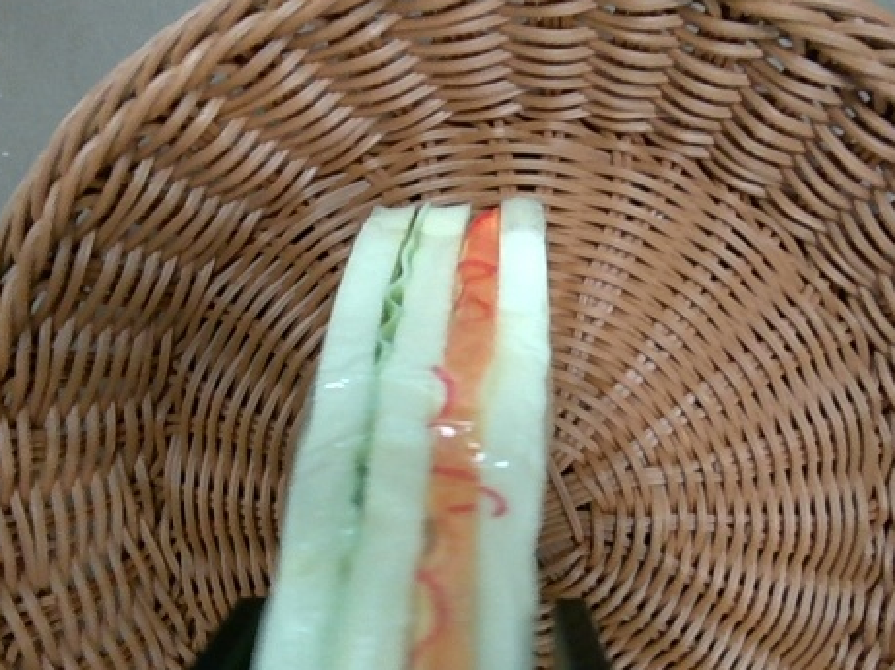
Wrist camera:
Query: left or right: which way should the round reddish-brown wicker basket near 820,500 move to be centred horizontally in the shot?
a) left b) right
Result: a) left
Query: As seen in this image, should the gripper go down or up to line up with the round reddish-brown wicker basket near 820,500?
a) up b) down
Result: a) up
